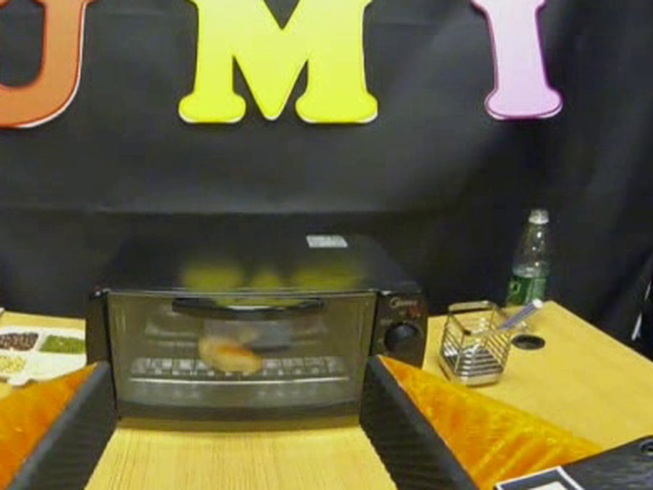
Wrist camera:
Tell me the distance between the small divided tray at (x=30, y=350) and the bottle at (x=530, y=258). Reply in plain English. -> I'd say 684 mm.
farther from camera: the bottle at (x=530, y=258) than the electric oven at (x=253, y=330)? Write 1 for yes and 0 for no. -> 1
Determine whether point (x=620, y=178) is positioned farther from the camera than the small divided tray at (x=30, y=350). Write 1 for yes and 0 for no. -> 1
depth of point (x=383, y=7)
Reply in plain English. -> Point (x=383, y=7) sits about 835 mm away.
